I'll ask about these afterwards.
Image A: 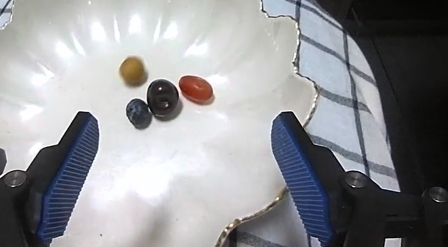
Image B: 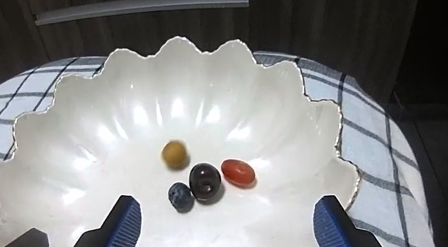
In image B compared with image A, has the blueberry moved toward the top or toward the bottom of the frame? Toward the bottom
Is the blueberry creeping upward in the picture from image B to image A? Yes
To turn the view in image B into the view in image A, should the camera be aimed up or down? Down
